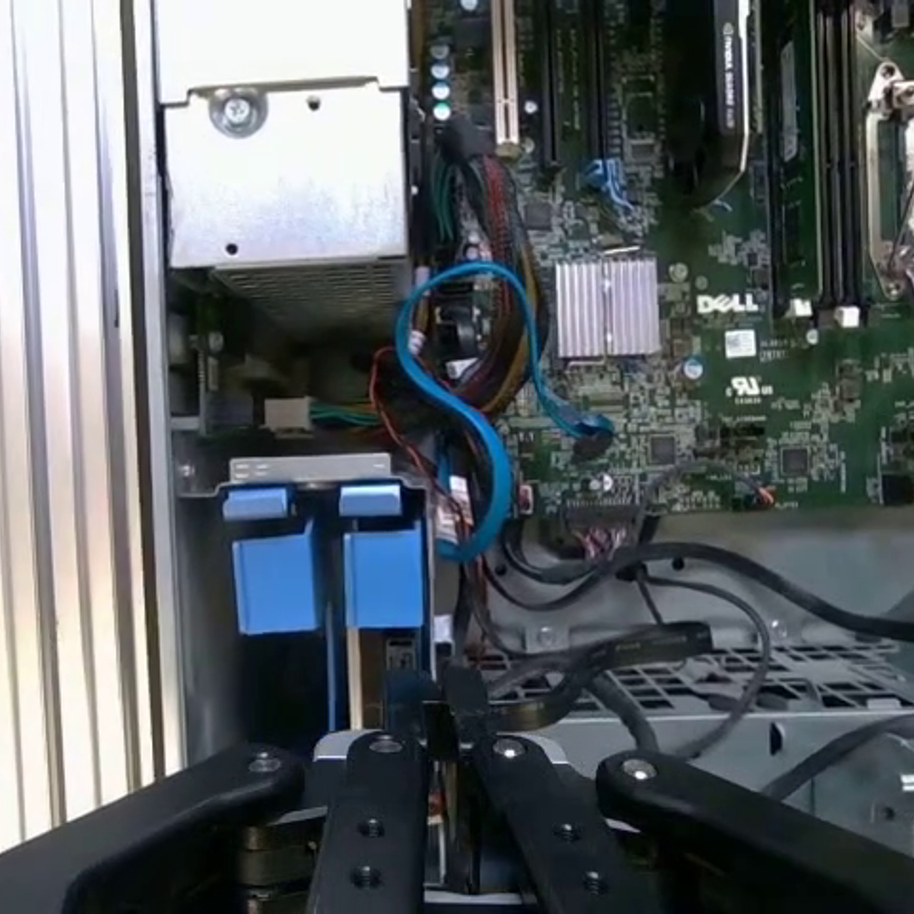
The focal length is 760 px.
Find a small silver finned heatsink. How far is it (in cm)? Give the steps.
Pixel: (608, 307)
Endpoints: (606, 257), (608, 354)
Size in the image = √((608 - 606)² + (354 - 257)²) = 97 px
Actual size ≈ 4.2 cm
Distance = focal length × actual size / size in the image = 760 × 4.2 / 97 = 32.9 cm
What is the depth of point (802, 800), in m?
0.25
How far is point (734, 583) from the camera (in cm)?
34.1
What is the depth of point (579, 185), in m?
0.33
